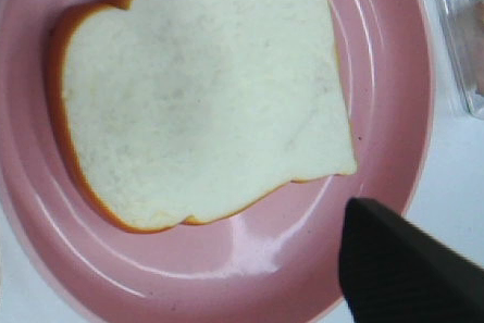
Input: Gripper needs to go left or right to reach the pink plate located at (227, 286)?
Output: right
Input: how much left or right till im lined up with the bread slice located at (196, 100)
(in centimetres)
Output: 1.3 cm right
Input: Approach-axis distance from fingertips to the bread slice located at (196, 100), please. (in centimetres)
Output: 9.3 cm
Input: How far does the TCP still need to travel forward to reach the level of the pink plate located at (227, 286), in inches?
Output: 3.9 in
